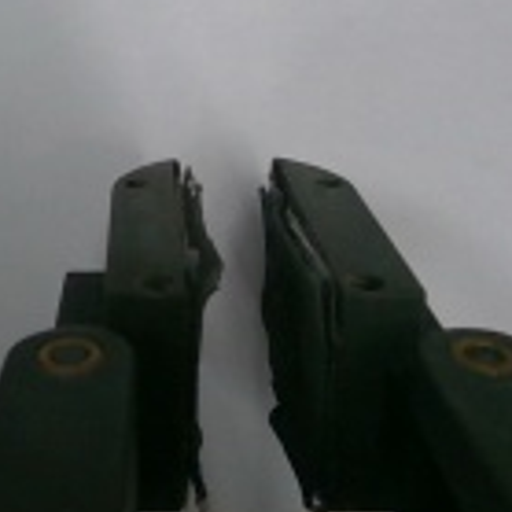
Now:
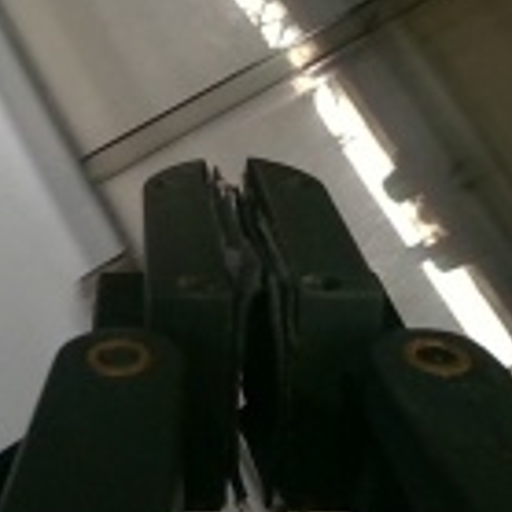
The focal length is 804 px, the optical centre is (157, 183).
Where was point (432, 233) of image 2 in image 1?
out of view
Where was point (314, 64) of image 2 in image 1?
out of view
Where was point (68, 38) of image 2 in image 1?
out of view
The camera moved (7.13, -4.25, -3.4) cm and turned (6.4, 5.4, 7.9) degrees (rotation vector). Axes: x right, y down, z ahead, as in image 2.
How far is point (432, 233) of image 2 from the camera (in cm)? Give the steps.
Match in image 1: out of view, so can't triangulate
Depth ≈ 15.8 cm
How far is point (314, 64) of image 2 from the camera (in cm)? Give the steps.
Match in image 1: out of view, so can't triangulate
Depth ≈ 16.8 cm
